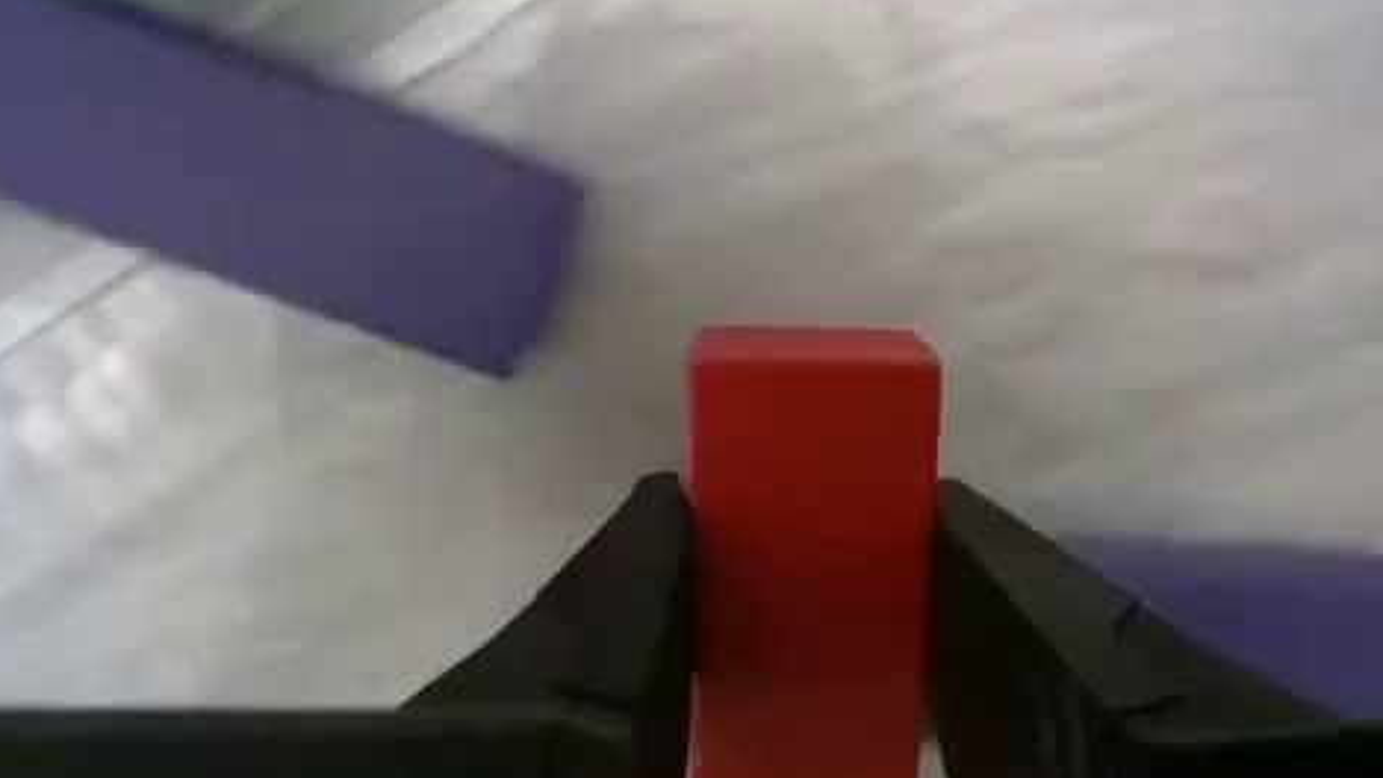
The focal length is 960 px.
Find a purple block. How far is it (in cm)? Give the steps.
Position in the image: (210, 178)
Edge pixels: (158, 251), (233, 43)
Apparent size = √((233 − 158)² + (251 − 43)²) = 221 px
True size ≈ 2.3 cm
Distance = focal length × true size / apparent size = 960 × 2.3 / 221 = 10.0 cm
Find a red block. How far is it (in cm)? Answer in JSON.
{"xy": [818, 564], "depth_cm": 9.0}
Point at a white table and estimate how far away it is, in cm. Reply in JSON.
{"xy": [1151, 178], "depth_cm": 12.1}
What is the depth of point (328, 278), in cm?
10.3
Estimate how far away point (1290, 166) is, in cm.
12.1
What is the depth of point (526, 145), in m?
0.116
